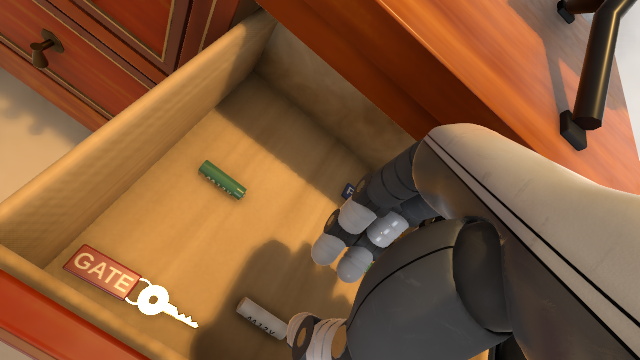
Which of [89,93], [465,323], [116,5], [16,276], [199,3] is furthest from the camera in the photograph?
[89,93]

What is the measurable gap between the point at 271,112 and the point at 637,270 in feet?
1.222

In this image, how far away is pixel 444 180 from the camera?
0.128 meters

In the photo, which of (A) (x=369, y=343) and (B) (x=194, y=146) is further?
(B) (x=194, y=146)

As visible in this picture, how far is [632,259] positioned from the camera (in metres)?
0.066

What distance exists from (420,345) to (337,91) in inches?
12.55

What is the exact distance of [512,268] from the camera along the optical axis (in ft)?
0.272

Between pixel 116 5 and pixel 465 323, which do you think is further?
pixel 116 5

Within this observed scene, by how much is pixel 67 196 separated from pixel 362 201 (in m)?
0.173

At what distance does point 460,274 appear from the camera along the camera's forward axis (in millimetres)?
95

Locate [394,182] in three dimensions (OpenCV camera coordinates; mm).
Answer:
(42, 1, 190)

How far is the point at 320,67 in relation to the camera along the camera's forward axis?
37.1cm

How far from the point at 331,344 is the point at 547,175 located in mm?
103

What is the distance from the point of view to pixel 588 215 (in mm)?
77

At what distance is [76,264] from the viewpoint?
0.824 ft

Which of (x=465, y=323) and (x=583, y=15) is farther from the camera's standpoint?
(x=583, y=15)

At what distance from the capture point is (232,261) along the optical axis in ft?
1.026

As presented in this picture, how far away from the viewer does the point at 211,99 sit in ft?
1.094

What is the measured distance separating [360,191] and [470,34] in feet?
0.527

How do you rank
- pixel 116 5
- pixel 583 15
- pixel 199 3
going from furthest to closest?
pixel 583 15 > pixel 116 5 > pixel 199 3

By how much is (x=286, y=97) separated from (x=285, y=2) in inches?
6.91

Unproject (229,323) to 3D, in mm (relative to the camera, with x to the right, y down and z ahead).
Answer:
(-77, 123, 291)

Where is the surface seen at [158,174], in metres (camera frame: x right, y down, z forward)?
(-0.148, -0.005, 0.311)
